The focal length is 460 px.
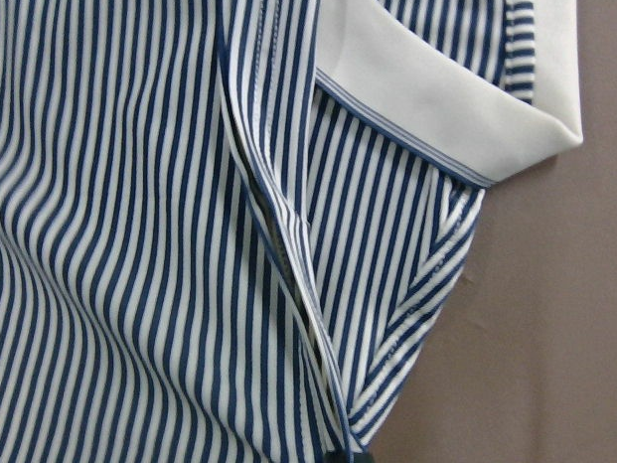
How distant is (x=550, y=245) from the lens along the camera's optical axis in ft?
0.629

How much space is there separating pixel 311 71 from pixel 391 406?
0.146 metres

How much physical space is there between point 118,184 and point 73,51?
0.063 m

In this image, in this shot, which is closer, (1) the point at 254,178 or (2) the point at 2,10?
(1) the point at 254,178

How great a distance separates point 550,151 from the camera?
0.182 metres

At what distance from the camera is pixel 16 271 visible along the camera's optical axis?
20.0 cm

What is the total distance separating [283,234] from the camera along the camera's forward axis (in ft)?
0.578

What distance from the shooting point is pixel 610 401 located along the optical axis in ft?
0.615

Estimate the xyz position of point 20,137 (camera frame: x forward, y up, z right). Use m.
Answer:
(0.201, 0.041, -0.127)

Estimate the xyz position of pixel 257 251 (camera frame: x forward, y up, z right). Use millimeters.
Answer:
(185, -8, -20)

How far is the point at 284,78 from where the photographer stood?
0.629 feet

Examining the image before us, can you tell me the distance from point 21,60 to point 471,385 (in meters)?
0.239

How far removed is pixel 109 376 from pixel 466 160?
0.174 metres

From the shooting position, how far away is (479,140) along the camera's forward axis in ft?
0.604

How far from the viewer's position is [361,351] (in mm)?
192

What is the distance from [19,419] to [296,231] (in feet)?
0.478

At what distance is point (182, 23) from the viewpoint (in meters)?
0.194

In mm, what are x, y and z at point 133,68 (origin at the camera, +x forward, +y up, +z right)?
(197, 70, -75)

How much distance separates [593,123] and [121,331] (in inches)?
8.43
